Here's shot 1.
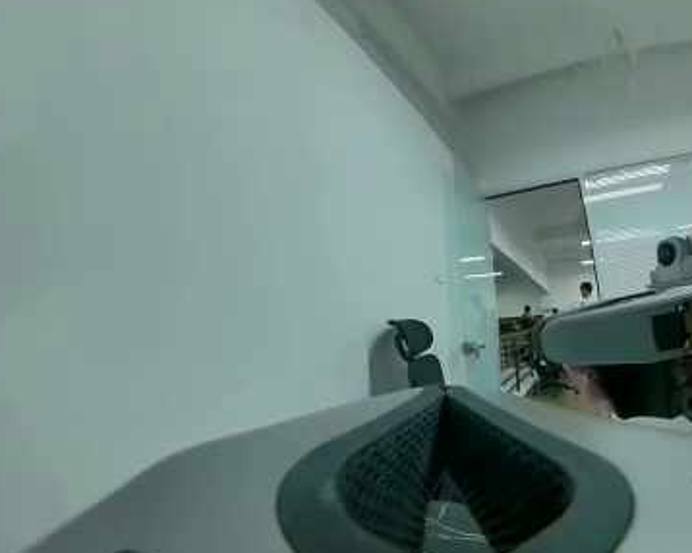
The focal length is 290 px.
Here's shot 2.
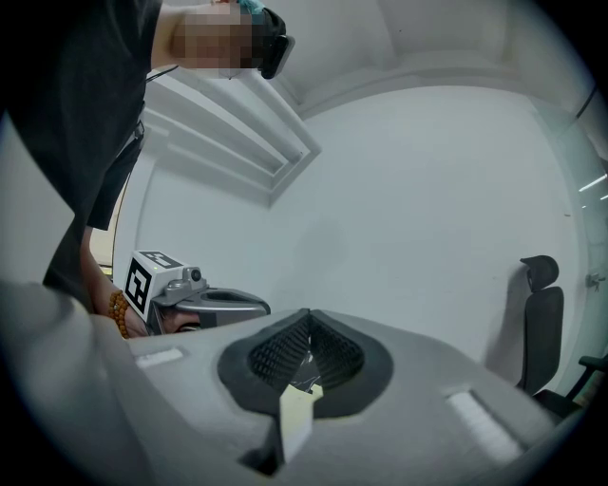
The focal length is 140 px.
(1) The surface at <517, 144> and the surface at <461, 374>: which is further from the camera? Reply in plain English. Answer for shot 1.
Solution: The surface at <517, 144> is further away.
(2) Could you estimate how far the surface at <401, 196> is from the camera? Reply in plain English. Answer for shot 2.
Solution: About 72 cm from the camera.
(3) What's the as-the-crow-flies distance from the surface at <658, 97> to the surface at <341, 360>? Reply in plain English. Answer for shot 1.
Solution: Estimated: 314 cm.
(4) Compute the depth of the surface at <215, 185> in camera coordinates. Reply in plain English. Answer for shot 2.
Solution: 93 cm.
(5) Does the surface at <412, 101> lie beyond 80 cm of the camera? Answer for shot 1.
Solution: Yes.
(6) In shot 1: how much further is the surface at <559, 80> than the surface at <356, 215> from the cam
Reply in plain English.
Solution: Depth difference is 60 cm.
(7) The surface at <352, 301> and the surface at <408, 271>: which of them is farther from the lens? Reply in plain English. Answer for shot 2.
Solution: The surface at <352, 301> lies farther out.
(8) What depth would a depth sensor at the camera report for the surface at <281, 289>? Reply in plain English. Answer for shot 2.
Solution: The surface at <281, 289> sits about 111 cm away.
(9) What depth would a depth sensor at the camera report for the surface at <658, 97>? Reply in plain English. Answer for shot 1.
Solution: Close to 126 cm.
